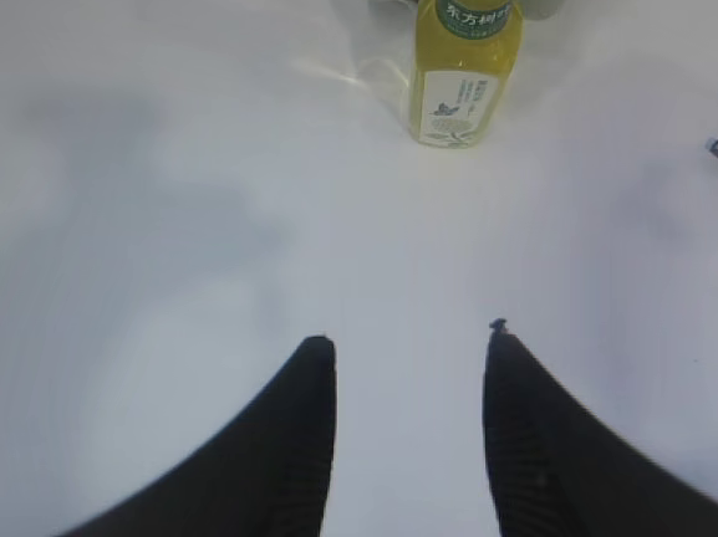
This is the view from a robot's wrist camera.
Prompt: Align with the bottle seen at column 468, row 30: left or right?
Response: I'm going with right.

Prompt: How deep is the bottle seen at column 468, row 30 relative to the fingertips, in the gripper's pointing direction? Round it.
Response: 9 inches from the fingertips.

Prompt: What vertical offset, in the gripper frame, lies between the bottle seen at column 468, row 30 and the gripper's approach axis? Round it.
Response: Jog 2 inches up.

